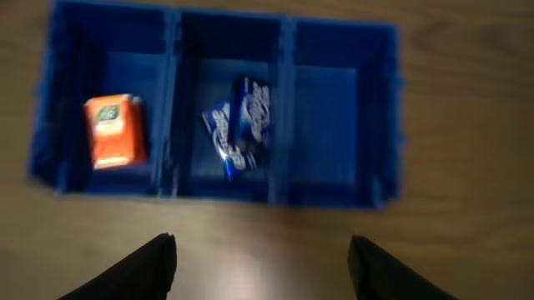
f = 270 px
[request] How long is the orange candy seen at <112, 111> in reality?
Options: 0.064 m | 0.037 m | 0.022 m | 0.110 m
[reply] 0.064 m
